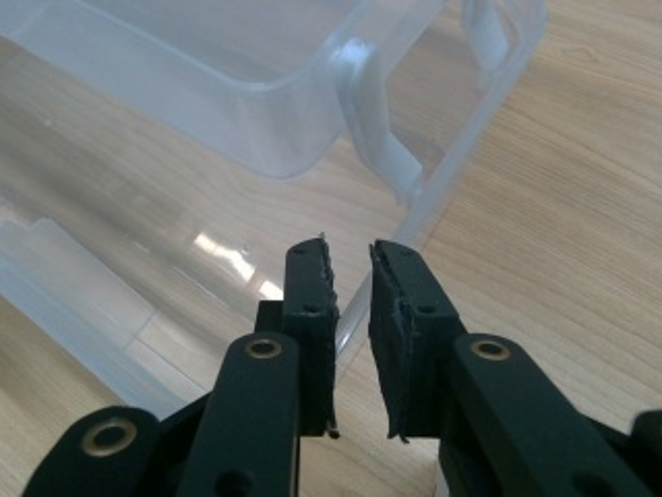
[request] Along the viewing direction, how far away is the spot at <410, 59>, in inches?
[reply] 11.4
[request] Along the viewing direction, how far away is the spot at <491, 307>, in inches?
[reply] 8.5
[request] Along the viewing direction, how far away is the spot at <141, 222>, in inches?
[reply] 9.4
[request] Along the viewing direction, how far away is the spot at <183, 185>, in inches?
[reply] 9.8
